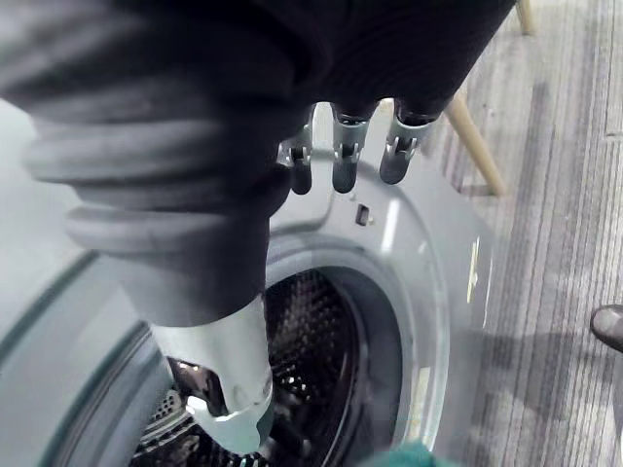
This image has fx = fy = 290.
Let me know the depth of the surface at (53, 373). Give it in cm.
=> 10.7 centimeters or so.
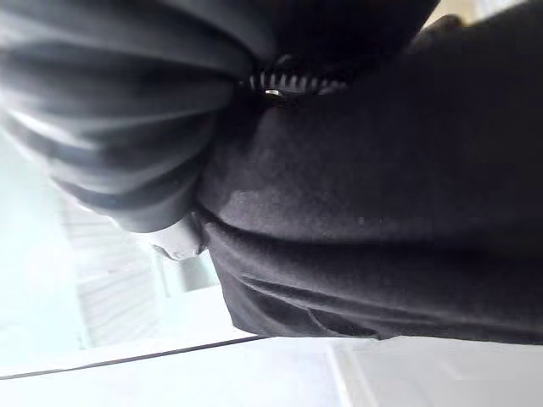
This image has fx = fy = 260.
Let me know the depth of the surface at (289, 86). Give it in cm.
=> 6.5 centimeters or so.
